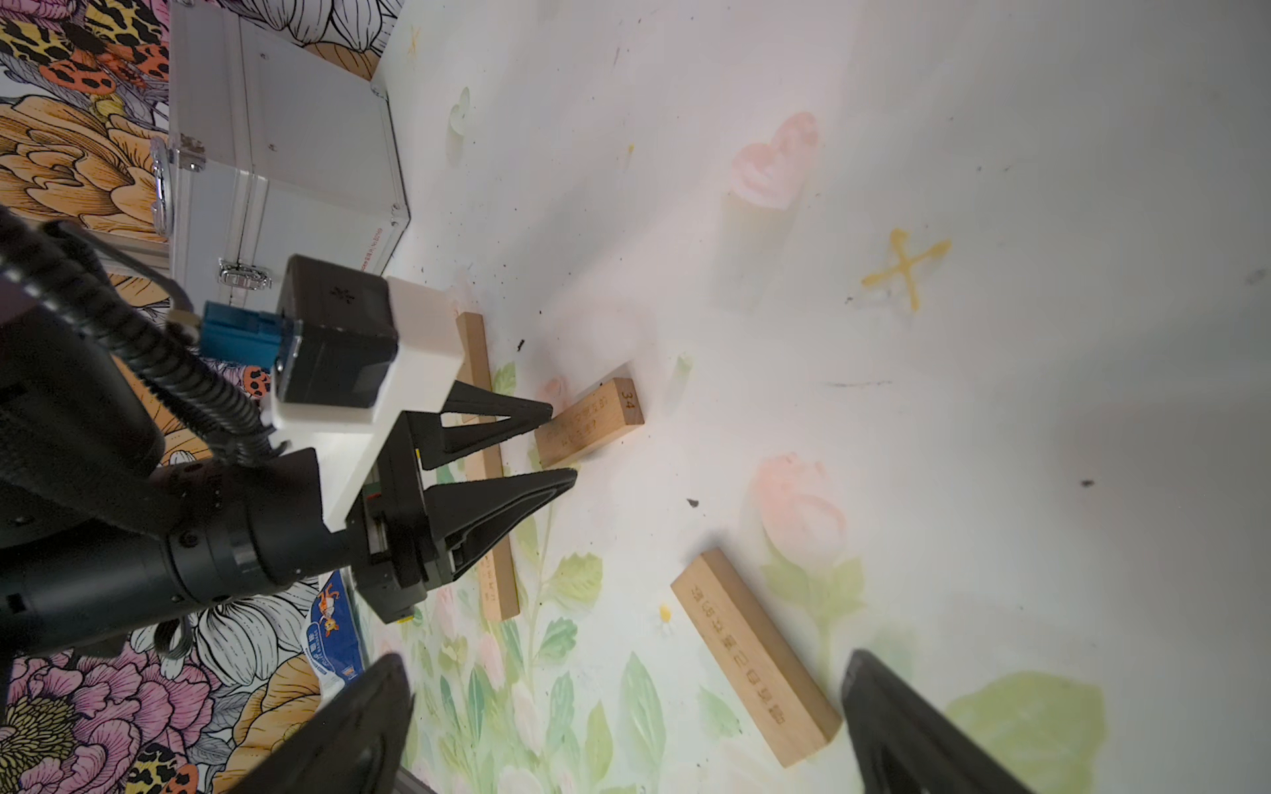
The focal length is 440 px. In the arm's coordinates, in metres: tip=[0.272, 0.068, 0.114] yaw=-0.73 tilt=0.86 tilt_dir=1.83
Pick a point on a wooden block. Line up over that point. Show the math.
Wooden block: at (796, 718)
Going straight down, the gripper lands at: (822, 549)
Error right in the image: about -0.002 m
Error up in the image: about -0.057 m
Image right, in the arm's axes = (cos(yaw), sin(yaw)) = (cos(-0.73), sin(-0.73)) = (0.745, -0.667)
Image up, in the arm's axes = (-sin(yaw), cos(yaw)) = (0.667, 0.745)
Move = error right * image right + error up * image up = -0.002 * (0.745, -0.667) + (-0.057) * (0.667, 0.745) = (-0.040, -0.041) m
Goal = tip + move = (0.272, 0.068) + (-0.040, -0.041) = (0.232, 0.027) m
Length of the move = sqrt((-0.040)^2 + (-0.041)^2) = 0.057 m
Lined up to begin with (within 0.02 m)? 0.057 >= 0.02, so no
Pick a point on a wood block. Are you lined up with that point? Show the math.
Wood block: at (492, 572)
Going straight down, the gripper lands at: (822, 549)
Error right in the image: about -0.219 m
Error up in the image: about -0.062 m
Image right, in the arm's axes = (cos(yaw), sin(yaw)) = (cos(-0.73), sin(-0.73)) = (0.745, -0.667)
Image up, in the arm's axes = (-sin(yaw), cos(yaw)) = (0.667, 0.745)
Move = error right * image right + error up * image up = -0.219 * (0.745, -0.667) + (-0.062) * (0.667, 0.745) = (-0.205, 0.100) m
Goal = tip + move = (0.272, 0.068) + (-0.205, 0.100) = (0.067, 0.168) m
Length of the move = sqrt((-0.205)^2 + 0.100^2) = 0.228 m
Lined up (within 0.02 m)? 0.228 >= 0.02, so no
